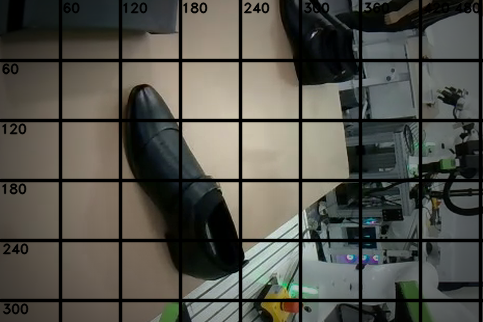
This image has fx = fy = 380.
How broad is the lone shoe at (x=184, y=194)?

Roughly 77 mm.

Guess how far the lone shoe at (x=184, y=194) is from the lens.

Roughly 444 mm.

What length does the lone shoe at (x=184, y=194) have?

Roughly 273 mm.

